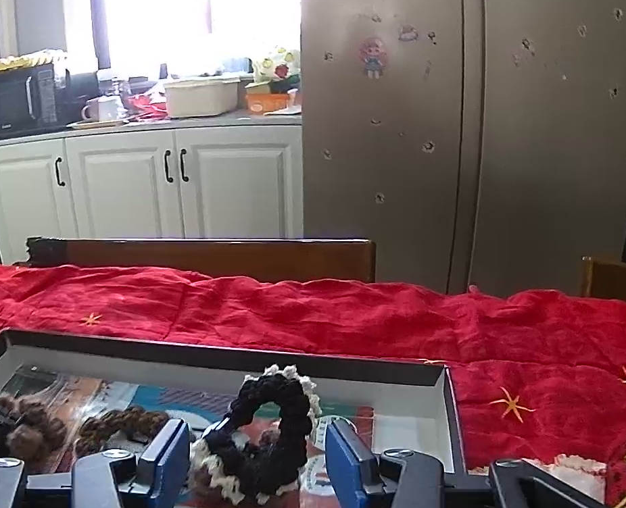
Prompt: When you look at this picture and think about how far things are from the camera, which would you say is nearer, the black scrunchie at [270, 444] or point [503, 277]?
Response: black scrunchie at [270, 444]

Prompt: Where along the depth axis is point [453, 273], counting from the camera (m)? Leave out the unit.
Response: 1.31

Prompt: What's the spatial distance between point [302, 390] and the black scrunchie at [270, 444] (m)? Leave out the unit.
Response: 0.03

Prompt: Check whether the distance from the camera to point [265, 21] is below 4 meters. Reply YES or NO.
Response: YES.

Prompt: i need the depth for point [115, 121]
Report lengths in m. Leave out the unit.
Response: 1.68

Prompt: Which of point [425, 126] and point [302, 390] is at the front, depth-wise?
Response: point [302, 390]

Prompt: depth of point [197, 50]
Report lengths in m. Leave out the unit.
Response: 1.97

